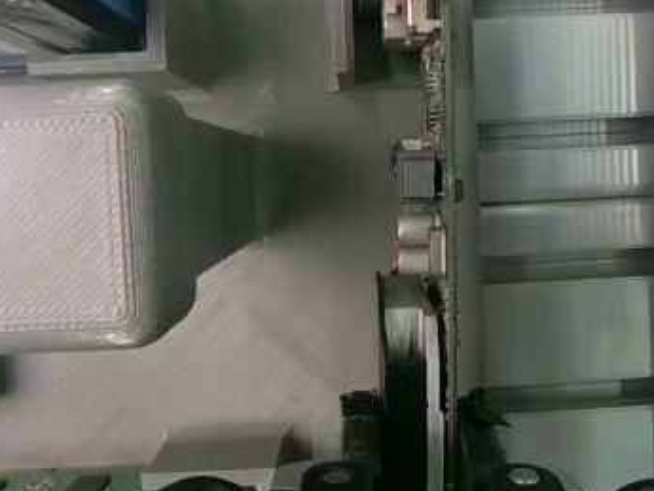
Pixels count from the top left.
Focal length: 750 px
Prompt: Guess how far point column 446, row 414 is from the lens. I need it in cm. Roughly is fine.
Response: 14 cm.

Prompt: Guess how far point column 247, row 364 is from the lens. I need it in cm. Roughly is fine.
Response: 22 cm.

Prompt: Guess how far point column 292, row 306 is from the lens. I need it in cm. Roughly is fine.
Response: 22 cm.

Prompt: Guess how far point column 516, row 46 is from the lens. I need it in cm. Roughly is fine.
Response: 22 cm.

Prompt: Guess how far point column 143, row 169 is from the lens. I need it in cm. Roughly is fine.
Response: 8 cm.

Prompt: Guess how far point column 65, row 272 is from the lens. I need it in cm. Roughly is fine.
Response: 8 cm.

